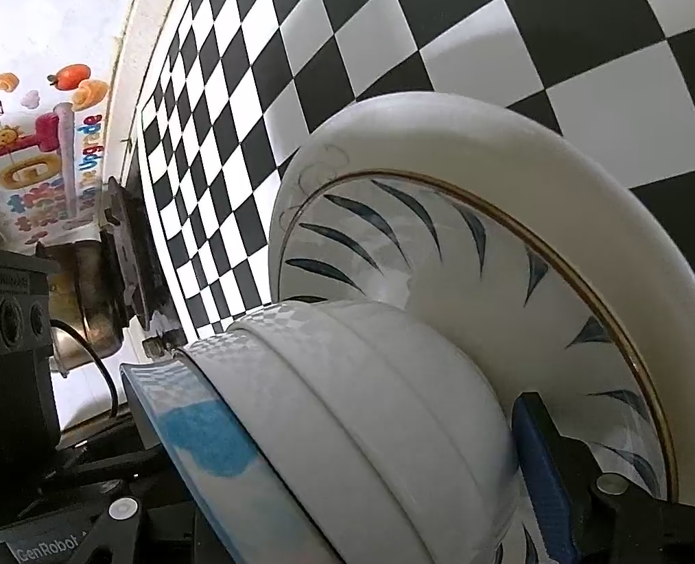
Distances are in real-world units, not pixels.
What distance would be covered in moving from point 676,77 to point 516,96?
0.181 ft

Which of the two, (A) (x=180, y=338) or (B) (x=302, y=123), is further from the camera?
(A) (x=180, y=338)

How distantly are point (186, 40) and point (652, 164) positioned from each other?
420 millimetres

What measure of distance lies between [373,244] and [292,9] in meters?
0.162

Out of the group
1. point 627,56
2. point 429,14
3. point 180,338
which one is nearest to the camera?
point 627,56

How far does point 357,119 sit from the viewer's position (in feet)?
0.424

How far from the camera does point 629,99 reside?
0.308ft

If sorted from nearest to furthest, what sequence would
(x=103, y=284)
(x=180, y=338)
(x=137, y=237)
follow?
1. (x=137, y=237)
2. (x=180, y=338)
3. (x=103, y=284)

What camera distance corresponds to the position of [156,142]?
494 millimetres

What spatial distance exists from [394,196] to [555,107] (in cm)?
6.0

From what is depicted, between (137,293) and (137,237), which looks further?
(137,293)

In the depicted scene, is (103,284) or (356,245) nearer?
(356,245)

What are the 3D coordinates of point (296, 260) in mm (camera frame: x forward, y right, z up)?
(186, -23, 9)

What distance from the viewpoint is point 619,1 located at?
0.084m

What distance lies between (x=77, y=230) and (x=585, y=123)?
131.5 centimetres

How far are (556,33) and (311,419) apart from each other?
13.1 centimetres

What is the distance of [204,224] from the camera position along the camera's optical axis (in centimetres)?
40.9

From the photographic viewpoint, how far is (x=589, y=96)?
10.4 cm

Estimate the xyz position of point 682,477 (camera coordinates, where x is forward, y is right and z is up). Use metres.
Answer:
(0.071, 0.080, -0.049)

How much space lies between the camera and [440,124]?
10.3 cm

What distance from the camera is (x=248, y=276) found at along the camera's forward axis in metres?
0.349

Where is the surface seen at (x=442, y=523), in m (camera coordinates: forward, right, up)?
(0.086, 0.020, -0.057)

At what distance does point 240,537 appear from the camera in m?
0.065
